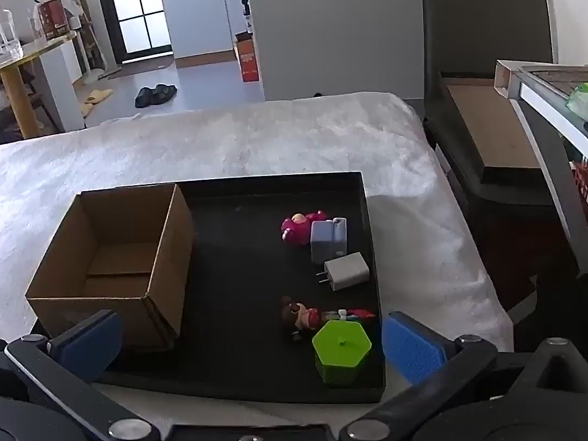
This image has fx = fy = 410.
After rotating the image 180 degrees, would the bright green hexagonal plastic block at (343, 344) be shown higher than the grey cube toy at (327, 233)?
Yes.
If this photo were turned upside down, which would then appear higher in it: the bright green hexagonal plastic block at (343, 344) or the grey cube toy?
The bright green hexagonal plastic block.
